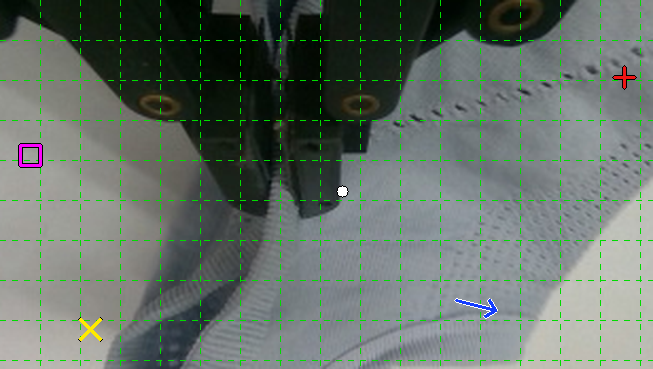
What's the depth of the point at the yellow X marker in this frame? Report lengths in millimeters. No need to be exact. 142
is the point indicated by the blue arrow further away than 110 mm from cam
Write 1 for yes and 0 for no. 1
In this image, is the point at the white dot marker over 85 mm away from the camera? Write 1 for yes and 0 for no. 1
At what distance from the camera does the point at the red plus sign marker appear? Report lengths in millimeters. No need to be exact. 137
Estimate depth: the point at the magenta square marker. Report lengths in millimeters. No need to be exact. 123
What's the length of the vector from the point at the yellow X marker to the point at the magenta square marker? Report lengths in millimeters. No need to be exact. 56
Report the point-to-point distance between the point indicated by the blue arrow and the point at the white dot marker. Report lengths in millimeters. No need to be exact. 82
